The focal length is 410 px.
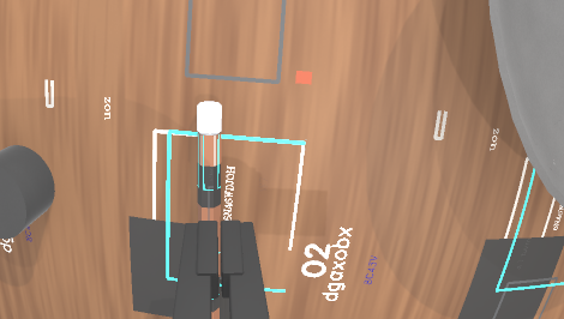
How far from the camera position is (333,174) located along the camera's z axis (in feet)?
0.538

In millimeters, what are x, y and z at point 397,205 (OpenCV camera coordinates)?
(49, 20, 169)

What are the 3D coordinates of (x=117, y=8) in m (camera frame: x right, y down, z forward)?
(-0.063, -0.057, 0.141)

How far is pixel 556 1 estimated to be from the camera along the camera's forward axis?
0.459ft

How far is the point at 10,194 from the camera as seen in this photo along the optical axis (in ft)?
0.453

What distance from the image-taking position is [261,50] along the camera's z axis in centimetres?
14.8

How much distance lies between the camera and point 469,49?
0.150m

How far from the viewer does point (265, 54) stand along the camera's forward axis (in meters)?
0.149

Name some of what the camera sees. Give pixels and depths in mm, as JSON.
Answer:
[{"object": "cylinder", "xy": [7, 191], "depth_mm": 138}, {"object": "pencil", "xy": [210, 174], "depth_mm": 154}]

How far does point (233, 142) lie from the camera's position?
0.159m

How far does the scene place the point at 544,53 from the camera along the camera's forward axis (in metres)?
0.146
